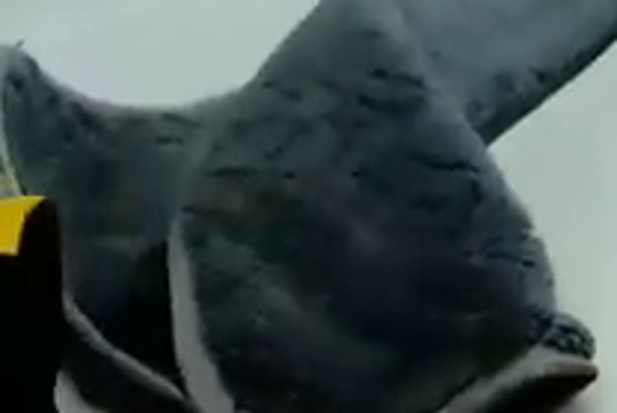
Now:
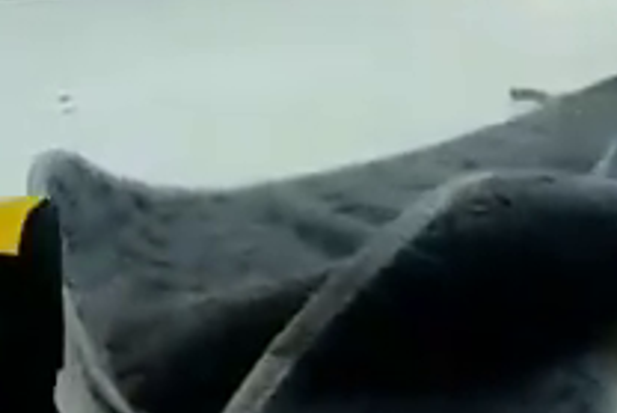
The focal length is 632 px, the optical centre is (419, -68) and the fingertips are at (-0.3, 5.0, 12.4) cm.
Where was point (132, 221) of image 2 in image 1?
[76, 137]
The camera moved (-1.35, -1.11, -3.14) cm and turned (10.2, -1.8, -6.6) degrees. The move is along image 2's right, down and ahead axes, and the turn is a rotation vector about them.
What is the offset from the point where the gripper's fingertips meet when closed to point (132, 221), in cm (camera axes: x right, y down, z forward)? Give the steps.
In image 1: (76, 137)
Lens distortion: too large to triangulate
Estimated depth ≈ 21.6 cm
Right of the camera ≈ -11.6 cm
Down from the camera ≈ 11.6 cm
Offset = (right, down, depth) - fingertips = (-11.6, 11.6, 21.6) - (-0.3, 5.0, 12.4) = (-11.3, 6.6, 9.2) cm
Between the fingers? no
